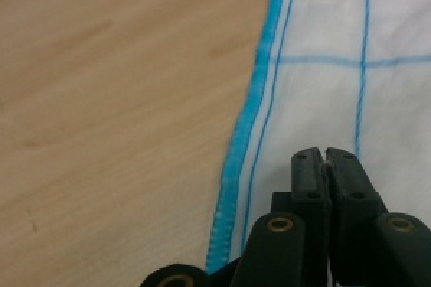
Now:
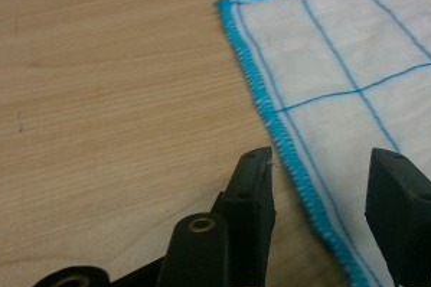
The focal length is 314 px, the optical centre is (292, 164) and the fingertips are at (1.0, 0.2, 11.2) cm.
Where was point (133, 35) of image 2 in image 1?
[124, 83]
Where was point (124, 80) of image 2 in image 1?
[127, 142]
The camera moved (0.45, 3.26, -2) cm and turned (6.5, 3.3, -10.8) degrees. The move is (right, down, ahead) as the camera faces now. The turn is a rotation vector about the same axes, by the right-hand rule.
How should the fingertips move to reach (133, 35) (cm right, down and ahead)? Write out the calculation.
Match in image 1: (124, 83)
Lens distortion: small
Corrected for the turn = (124, 83) rotated by (-6.5, -3.3, 10.8) degrees = (120, 86)
Disparity in y = 86 − 35 = 51 px
Pixels from centre = 86 − 164 = -78 px
Depth = (focal length × move down − pixels from centre × move ahead) / disparity = (314 × 3.26 − (-78) × (-2)) / 51 = (1023.64 − 156) / 51 = 867.64 / 51 = 17.0 cm
Right of the camera ≈ -8.8 cm
Down from the camera ≈ -7.0 cm
From the fingertips = (right, down, depth) − fingertips = (-8.8, -7.0, 17.0) − (1.0, 0.2, 11.2) = (-9.8, -7.2, 5.8) cm
Between the fingers? no
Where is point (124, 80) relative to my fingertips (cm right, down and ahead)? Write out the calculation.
Match in image 1: (127, 142)
Lens distortion: small
Corrected for the turn = (127, 142) rotated by (-6.5, -3.3, 10.8) degrees = (109, 144)
Disparity in y = 144 − 80 = 64 px
Pixels from centre = 144 − 164 = -20 px
Depth = (focal length × move down − pixels from centre × move ahead) / disparity = (314 × 3.26 − (-20) × (-2)) / 64 = (1023.64 − 40) / 64 = 983.64 / 64 = 15.4 cm
Right of the camera ≈ -8.4 cm
Down from the camera ≈ -4.2 cm
From the fingertips = (right, down, depth) − fingertips = (-8.4, -4.2, 15.4) − (1.0, 0.2, 11.2) = (-9.4, -4.4, 4.2) cm
Between the fingers? no
